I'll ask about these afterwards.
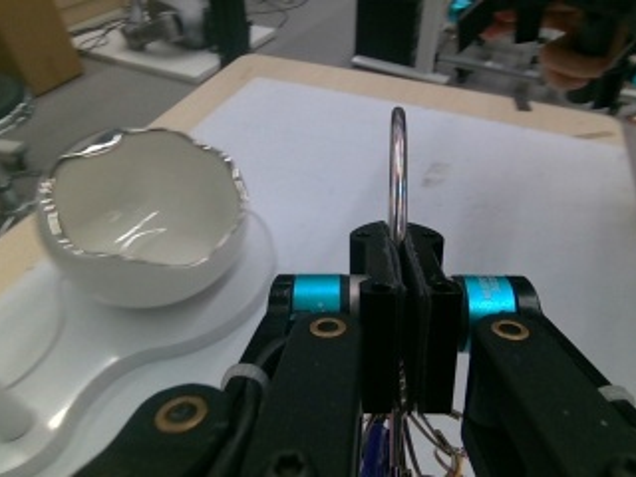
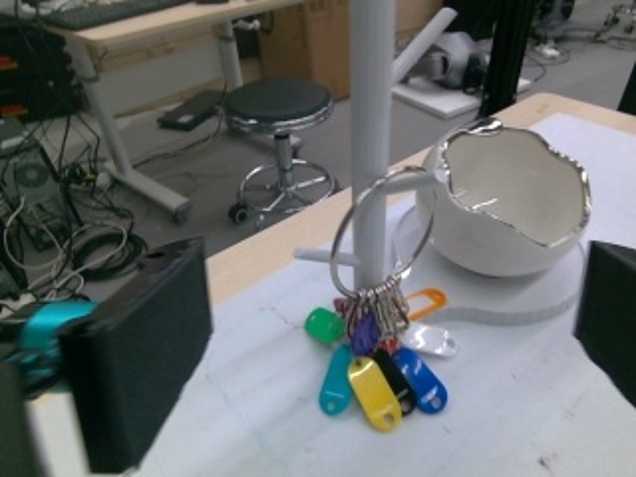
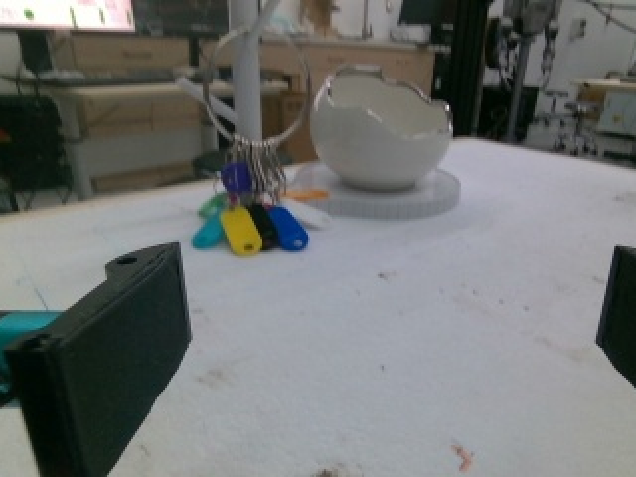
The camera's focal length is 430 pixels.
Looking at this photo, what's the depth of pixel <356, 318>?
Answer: 9 in
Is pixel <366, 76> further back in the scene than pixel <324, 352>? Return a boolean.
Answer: True
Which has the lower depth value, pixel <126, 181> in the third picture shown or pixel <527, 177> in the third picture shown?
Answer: Pixel <527, 177> in the third picture shown
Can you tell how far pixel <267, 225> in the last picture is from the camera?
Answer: 13 in
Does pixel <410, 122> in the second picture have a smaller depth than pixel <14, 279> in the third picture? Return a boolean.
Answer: False
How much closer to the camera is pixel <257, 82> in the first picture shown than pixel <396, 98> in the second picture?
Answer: 65 in
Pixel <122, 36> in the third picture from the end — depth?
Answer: 91 in
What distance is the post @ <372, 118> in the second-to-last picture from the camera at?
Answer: 8 in
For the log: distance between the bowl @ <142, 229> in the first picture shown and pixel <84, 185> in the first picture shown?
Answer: 2 in
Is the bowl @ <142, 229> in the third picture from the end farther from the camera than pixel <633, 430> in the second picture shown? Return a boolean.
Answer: True
